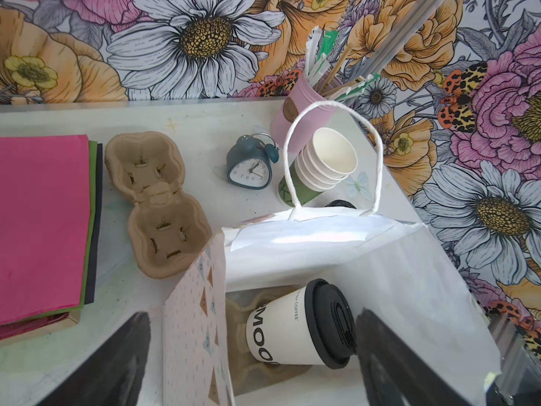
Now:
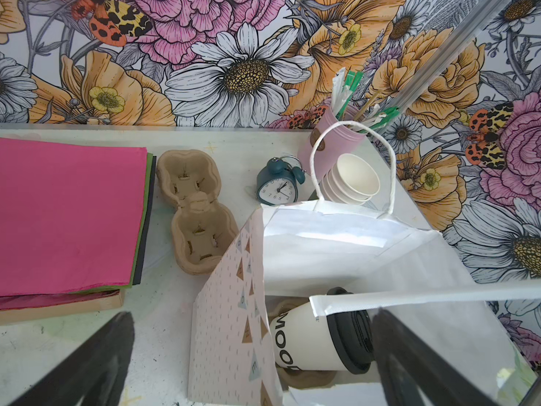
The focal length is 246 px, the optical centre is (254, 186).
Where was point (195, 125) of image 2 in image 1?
[152, 98]
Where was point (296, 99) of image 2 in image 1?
[267, 63]
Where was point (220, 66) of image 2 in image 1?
[173, 25]
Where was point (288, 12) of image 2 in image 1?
out of view
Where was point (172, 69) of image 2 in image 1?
[113, 31]
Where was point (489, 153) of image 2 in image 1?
[460, 116]
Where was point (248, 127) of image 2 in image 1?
[214, 98]
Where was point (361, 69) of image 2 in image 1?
[336, 27]
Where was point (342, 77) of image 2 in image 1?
[316, 40]
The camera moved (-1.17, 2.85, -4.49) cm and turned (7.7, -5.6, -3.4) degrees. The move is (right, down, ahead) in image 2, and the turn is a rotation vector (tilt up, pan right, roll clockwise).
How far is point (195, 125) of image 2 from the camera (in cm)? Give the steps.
Same point in image 1: (152, 98)
Lens distortion: small, but non-square pixels can throw off triangulation
Depth by eye: about 61.3 cm
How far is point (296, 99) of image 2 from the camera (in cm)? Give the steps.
Same point in image 1: (267, 63)
Lens distortion: small, but non-square pixels can throw off triangulation
Depth by eye: about 66.3 cm
